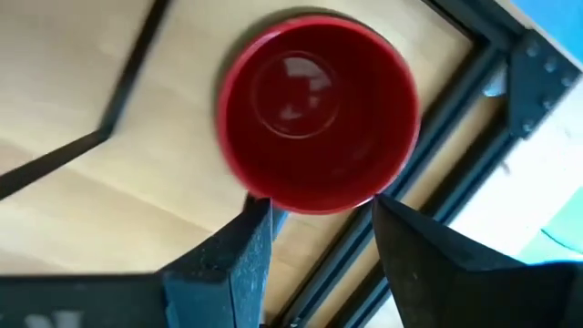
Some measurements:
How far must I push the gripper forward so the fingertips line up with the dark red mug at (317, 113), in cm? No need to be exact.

13 cm in the pointing direction.

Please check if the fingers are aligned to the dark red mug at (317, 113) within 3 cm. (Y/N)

Y

